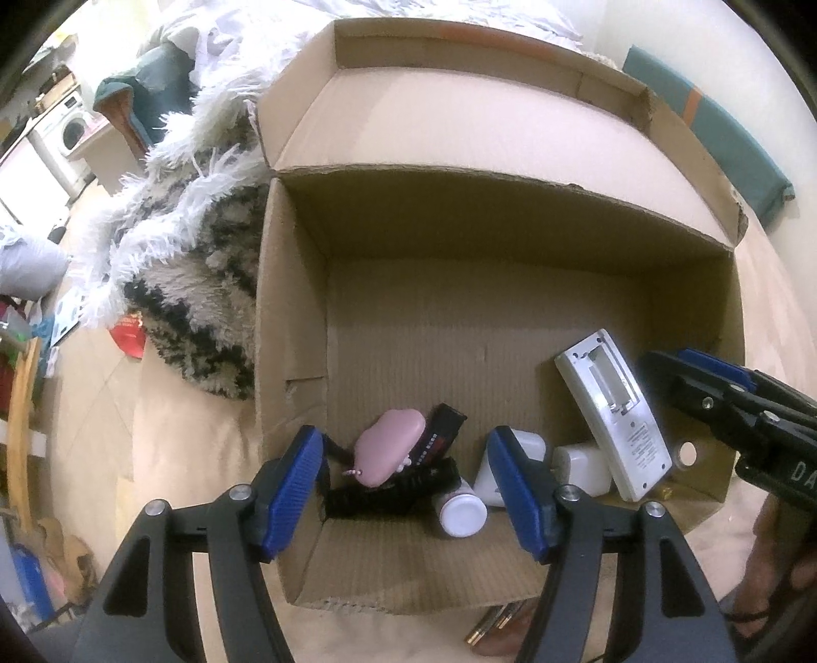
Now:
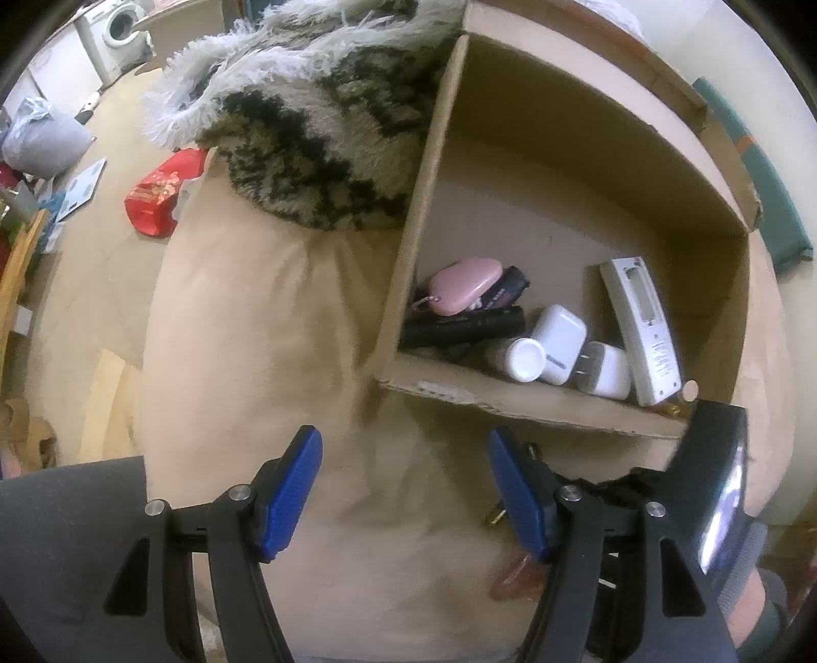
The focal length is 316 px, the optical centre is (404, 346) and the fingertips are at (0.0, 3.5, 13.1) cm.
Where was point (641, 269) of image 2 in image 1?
[605, 345]
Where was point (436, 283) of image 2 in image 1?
[359, 450]
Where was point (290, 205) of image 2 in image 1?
[213, 384]
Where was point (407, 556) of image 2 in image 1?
out of view
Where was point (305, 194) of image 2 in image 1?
[222, 371]
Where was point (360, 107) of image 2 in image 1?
[228, 283]
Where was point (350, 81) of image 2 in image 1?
[211, 253]
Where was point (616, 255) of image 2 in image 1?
[572, 340]
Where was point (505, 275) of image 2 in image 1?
[435, 417]
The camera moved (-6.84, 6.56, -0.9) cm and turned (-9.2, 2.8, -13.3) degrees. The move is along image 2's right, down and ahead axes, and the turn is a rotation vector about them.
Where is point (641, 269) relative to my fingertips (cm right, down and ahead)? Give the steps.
In image 1: (605, 345)
Lens distortion: too large to triangulate
Depth: about 20.8 cm
Right of the camera: about 20.2 cm
Down from the camera: about -6.6 cm
From the fingertips = (right, down, depth) - fingertips = (20.2, -6.6, 20.8) - (0.0, 3.5, 13.1) = (20.2, -10.1, 7.7) cm
Between the fingers? no
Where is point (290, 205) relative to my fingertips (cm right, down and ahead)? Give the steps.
In image 1: (213, 384)
Lens distortion: too large to triangulate
Depth: about 20.7 cm
Right of the camera: about -8.5 cm
Down from the camera: about -10.5 cm
From the fingertips = (right, down, depth) - fingertips = (-8.5, -10.5, 20.7) - (0.0, 3.5, 13.1) = (-8.5, -14.0, 7.6) cm
Between the fingers? no
